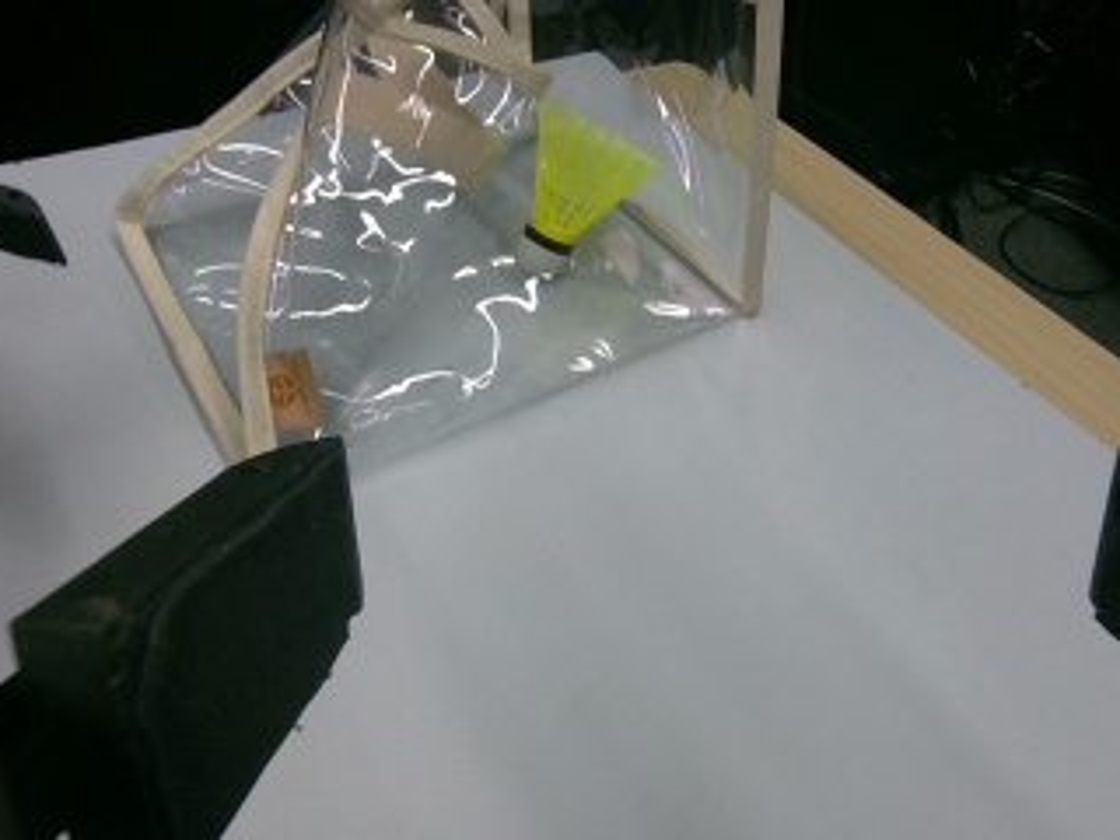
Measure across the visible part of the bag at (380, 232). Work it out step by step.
Actual span ~ 31.5 cm
Edges: (117, 232), (764, 232)
Span in the image = 764 - 117 = 647 px
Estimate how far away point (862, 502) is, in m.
0.324
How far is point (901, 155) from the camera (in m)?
1.654
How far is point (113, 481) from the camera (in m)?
0.290
